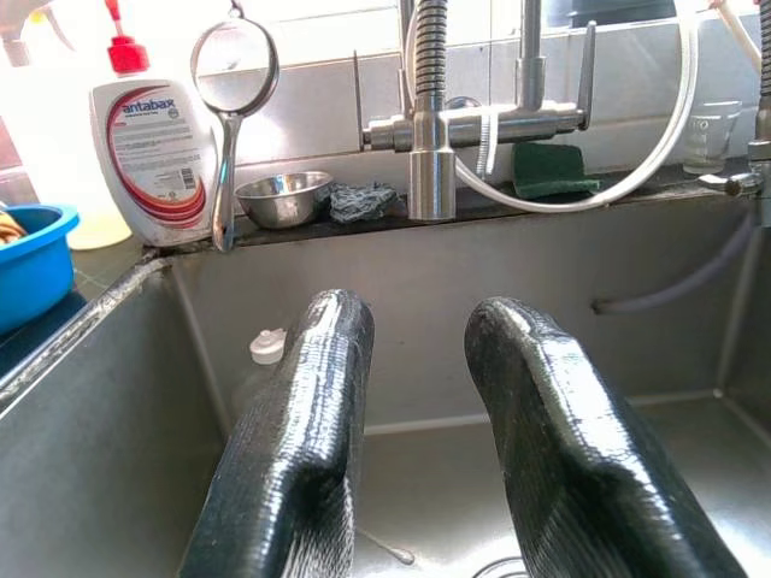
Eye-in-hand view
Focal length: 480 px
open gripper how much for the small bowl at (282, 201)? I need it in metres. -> It measures about 0.070 m.
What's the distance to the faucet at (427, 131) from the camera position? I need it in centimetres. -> The faucet at (427, 131) sits about 22.6 cm away.
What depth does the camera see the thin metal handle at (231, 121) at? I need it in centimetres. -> About 40.5 cm.
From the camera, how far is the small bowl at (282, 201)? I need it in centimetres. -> Close to 39.9 cm.
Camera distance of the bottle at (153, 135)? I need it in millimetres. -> 376 mm or so.
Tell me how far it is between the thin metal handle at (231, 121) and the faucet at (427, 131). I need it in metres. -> Somewhere around 0.243 m.
